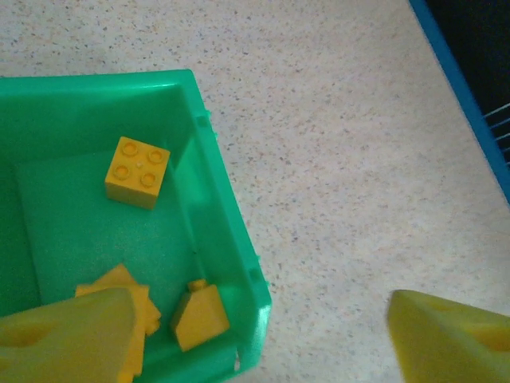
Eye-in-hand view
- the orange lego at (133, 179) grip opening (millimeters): 32
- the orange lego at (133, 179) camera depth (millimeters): 188
